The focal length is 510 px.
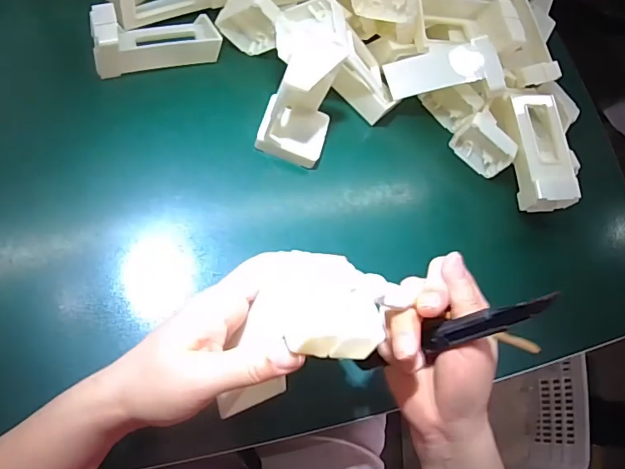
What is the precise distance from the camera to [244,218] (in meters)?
0.410

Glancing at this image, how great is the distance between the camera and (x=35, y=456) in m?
0.238

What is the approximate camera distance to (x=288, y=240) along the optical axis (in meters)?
0.413

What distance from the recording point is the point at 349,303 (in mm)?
265

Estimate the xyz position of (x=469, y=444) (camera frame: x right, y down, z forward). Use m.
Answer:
(0.108, 0.129, 0.304)

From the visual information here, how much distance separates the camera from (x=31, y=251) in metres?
0.349

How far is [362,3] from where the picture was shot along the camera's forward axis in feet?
1.390

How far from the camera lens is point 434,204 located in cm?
46.6

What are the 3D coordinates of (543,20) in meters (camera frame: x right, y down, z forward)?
(0.321, -0.298, 0.599)

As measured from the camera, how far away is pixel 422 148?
0.487 meters

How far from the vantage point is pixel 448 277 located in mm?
286
